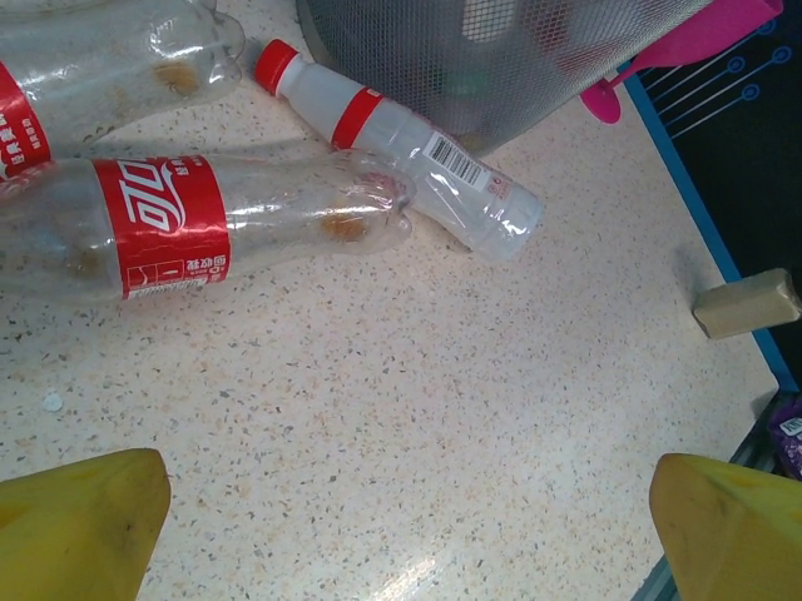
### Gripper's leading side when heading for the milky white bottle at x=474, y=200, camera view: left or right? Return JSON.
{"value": "right"}

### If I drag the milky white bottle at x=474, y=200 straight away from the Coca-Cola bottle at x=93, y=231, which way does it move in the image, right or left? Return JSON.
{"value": "right"}

